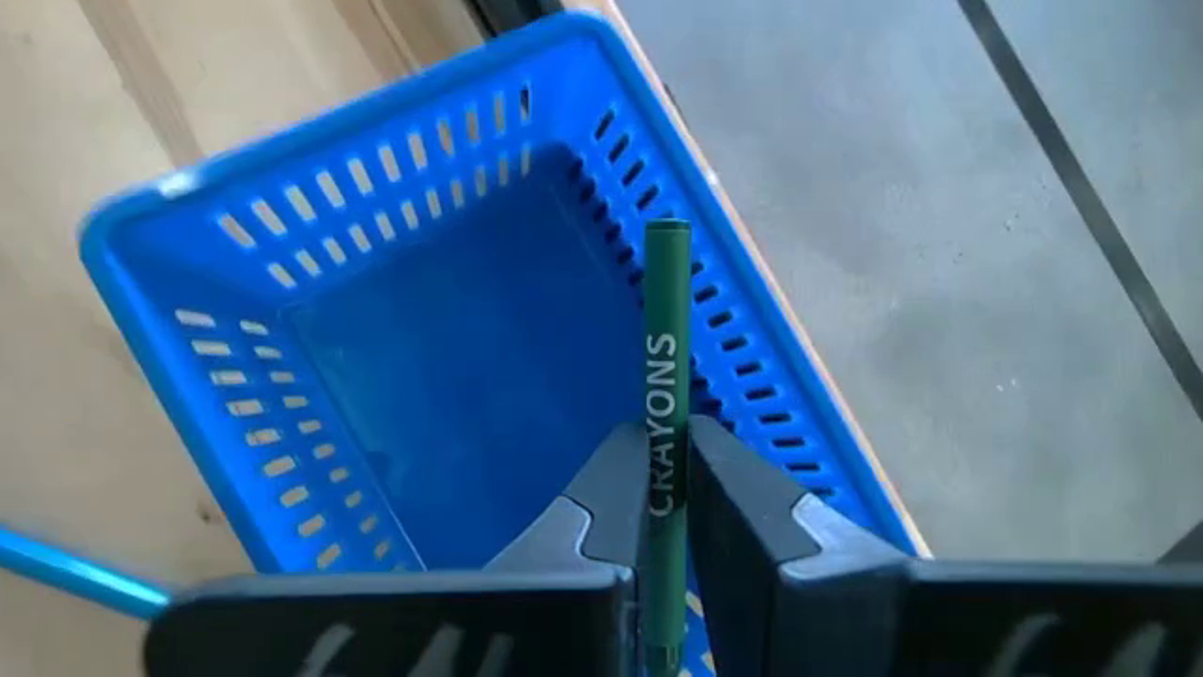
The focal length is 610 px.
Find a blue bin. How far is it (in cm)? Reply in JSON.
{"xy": [365, 281], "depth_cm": 16.5}
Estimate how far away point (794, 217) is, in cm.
110.5
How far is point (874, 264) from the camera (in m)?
1.135
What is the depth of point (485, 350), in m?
0.170
